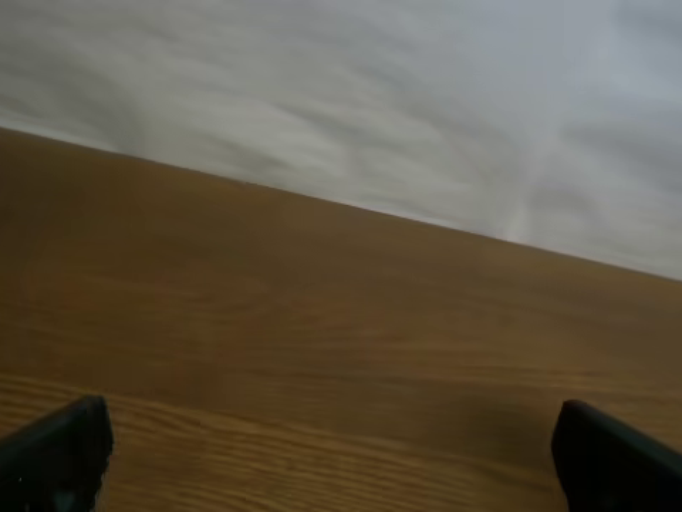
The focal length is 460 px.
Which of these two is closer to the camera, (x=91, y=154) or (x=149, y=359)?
(x=149, y=359)

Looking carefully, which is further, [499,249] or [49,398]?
[499,249]

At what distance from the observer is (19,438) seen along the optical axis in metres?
0.07

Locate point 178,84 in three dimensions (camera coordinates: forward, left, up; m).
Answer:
(0.577, 0.207, 0.218)

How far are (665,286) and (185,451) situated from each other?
683 millimetres

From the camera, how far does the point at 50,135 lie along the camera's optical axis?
613 mm

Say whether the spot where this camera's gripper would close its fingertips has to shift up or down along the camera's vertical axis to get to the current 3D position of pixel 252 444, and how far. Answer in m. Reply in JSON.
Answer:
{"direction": "down", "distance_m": 0.082}

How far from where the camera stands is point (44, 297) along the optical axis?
1.157 feet

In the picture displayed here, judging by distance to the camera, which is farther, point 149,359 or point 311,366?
point 311,366

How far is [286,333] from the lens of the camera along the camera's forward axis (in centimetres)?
38.4

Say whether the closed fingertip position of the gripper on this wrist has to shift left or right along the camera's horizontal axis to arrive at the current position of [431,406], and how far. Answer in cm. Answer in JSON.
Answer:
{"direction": "right", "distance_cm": 7.1}

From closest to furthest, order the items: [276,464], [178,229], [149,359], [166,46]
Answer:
[276,464] → [149,359] → [178,229] → [166,46]

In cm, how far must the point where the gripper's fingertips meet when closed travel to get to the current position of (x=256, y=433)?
21.8

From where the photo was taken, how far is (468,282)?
53.8 centimetres

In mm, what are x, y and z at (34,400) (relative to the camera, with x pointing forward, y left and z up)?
(275, 188, -89)

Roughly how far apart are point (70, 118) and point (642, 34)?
0.72m

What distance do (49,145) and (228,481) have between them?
53.6 cm

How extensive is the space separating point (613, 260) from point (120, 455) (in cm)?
68.9

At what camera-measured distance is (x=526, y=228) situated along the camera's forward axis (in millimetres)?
664

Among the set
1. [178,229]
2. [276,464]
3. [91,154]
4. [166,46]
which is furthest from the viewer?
[91,154]

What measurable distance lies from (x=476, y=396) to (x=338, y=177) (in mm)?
360

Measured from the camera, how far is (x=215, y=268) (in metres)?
0.44

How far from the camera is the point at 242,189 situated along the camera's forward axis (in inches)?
24.11

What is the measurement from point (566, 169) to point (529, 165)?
0.163 ft

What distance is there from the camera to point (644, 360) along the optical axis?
479 millimetres

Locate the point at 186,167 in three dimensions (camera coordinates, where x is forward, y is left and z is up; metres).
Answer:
(0.630, 0.213, 0.123)

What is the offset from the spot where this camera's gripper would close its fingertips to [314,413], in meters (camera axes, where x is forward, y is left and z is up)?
(0.222, 0.016, -0.073)
